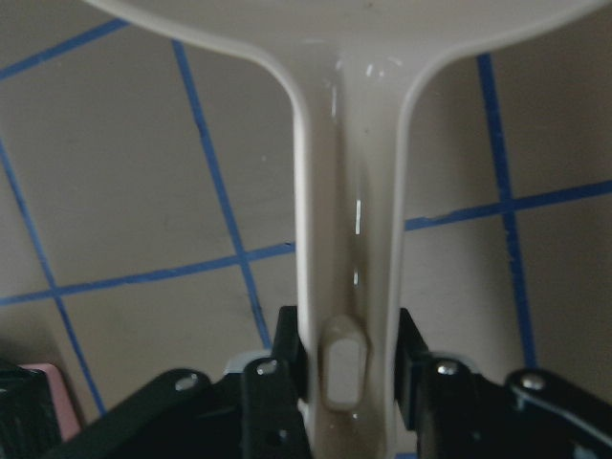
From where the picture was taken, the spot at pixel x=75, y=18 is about 0.411 m away.
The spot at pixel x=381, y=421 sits 0.137 m from the camera.
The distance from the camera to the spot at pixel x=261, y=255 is 0.413 m.
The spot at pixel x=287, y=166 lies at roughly 0.385 m from the camera.
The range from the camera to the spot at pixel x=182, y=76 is 0.391 m.
